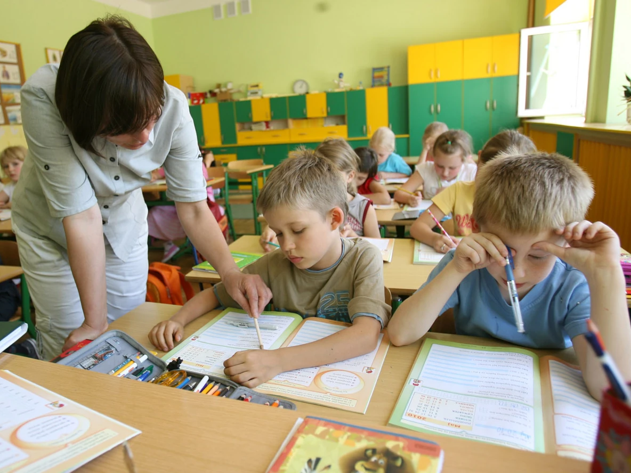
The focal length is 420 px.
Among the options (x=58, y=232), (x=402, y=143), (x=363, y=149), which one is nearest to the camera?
(x=58, y=232)

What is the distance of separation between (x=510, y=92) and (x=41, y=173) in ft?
20.9

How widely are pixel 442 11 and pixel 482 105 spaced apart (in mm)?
1615

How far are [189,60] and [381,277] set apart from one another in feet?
26.4

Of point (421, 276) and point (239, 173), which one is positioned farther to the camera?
point (239, 173)

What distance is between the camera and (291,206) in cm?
118

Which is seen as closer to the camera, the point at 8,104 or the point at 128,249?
the point at 128,249

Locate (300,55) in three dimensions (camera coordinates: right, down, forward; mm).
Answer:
(-254, -3132, 7352)

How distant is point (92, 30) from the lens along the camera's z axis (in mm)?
930

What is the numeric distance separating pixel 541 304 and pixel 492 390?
31cm

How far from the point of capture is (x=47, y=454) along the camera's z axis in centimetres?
49

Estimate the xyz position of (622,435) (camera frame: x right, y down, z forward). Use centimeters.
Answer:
(23, 15, 32)

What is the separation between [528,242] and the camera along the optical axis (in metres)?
0.89

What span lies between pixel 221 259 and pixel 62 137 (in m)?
0.53

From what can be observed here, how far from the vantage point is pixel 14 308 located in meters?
2.14

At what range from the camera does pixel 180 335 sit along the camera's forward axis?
3.67 feet

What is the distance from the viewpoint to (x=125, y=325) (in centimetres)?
122

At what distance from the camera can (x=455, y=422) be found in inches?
28.1

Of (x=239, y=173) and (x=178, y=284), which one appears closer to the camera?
(x=178, y=284)

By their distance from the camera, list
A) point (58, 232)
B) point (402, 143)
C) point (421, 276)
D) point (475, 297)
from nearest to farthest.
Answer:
point (475, 297) < point (58, 232) < point (421, 276) < point (402, 143)

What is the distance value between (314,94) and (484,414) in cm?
683

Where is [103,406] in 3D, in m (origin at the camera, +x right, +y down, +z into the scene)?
(-0.31, 0.25, 0.62)

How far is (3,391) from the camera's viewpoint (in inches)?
24.8
